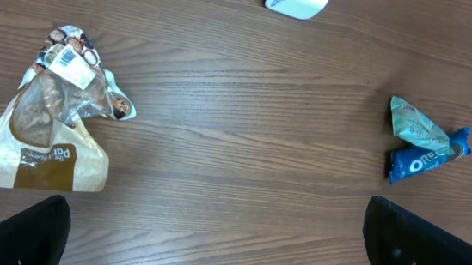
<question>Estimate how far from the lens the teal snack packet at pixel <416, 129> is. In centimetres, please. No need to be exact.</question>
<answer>50 centimetres</answer>
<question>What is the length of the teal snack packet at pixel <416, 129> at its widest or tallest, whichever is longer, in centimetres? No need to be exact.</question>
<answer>12 centimetres</answer>
